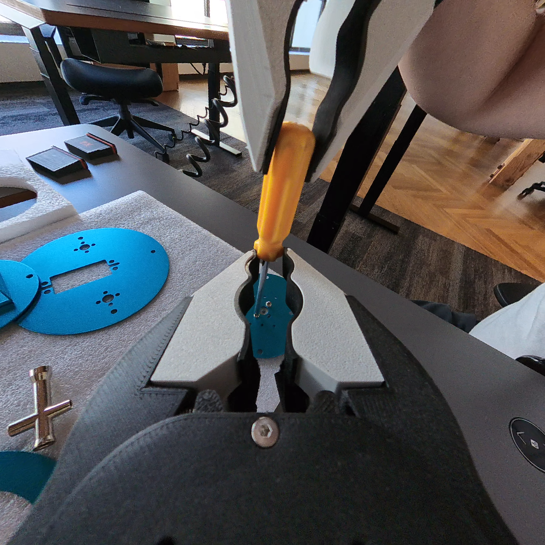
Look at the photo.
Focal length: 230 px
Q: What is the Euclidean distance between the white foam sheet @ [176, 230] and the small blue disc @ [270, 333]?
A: 6.3in
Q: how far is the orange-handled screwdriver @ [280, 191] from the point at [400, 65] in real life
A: 8.9in
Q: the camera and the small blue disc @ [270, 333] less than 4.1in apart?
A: no
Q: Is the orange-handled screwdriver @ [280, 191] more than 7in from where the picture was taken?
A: no
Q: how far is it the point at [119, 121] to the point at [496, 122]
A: 78.9in
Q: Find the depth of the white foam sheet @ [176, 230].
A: 10.2in
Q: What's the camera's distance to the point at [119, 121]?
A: 60.5in
